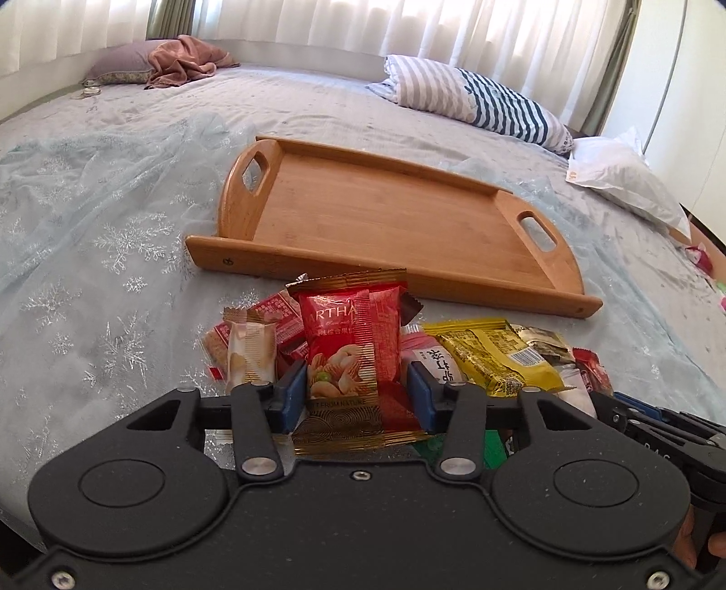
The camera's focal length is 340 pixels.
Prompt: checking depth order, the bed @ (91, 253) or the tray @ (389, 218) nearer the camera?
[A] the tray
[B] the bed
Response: B

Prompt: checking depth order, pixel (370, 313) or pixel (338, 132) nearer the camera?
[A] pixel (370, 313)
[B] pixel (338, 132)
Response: A

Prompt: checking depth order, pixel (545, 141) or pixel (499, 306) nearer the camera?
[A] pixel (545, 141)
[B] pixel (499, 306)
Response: B

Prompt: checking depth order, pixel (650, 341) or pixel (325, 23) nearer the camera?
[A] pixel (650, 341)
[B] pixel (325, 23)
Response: A

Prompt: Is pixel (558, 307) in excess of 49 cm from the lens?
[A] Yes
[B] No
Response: B

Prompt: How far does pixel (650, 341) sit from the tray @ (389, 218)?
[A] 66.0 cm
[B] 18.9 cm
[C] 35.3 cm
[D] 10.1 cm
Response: C

